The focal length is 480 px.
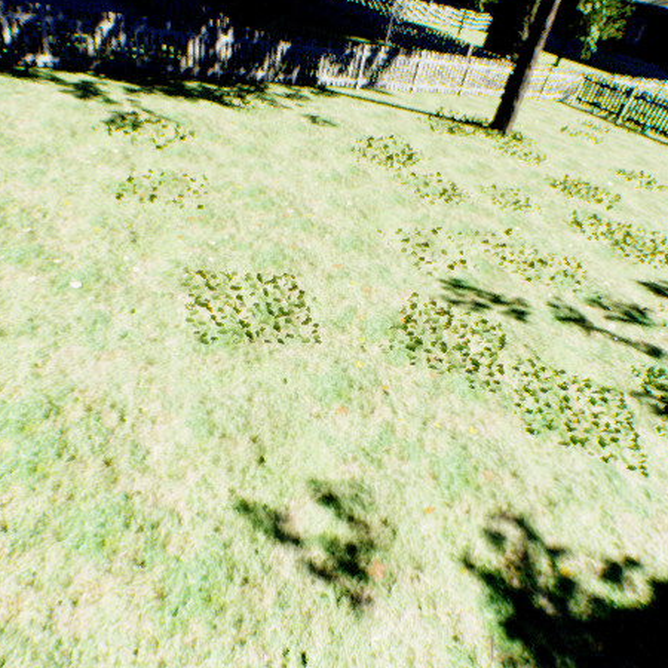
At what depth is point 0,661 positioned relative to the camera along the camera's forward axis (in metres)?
2.71

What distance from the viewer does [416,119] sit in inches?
593

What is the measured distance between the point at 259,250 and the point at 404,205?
12.1ft

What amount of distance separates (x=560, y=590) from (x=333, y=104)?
1407 cm

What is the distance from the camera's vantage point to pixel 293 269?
6832 millimetres

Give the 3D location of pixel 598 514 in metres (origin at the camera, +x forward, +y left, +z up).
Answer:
(4.46, -2.51, -1.71)

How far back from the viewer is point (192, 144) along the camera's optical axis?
9.83 metres

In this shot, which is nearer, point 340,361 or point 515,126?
point 340,361

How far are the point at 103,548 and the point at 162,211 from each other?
5.43 meters

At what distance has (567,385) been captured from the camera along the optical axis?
5948 mm

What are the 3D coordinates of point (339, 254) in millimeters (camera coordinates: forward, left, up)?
(7435, -74, 1218)

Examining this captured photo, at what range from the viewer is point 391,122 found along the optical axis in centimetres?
1422

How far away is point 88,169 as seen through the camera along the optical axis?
8039 mm

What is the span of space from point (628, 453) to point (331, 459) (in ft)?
11.0

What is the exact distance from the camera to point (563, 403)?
5.66 meters

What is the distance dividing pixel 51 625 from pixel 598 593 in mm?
4087

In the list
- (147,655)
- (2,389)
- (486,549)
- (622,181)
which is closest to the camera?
(147,655)

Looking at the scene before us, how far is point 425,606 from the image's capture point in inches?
136

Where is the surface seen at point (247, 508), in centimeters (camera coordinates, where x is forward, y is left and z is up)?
(380, 71, -143)

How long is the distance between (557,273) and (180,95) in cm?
1002

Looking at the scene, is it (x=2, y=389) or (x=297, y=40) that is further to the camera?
(x=297, y=40)

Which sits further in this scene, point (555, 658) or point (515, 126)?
point (515, 126)

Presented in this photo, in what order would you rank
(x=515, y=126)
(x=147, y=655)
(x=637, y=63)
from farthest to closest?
(x=637, y=63)
(x=515, y=126)
(x=147, y=655)
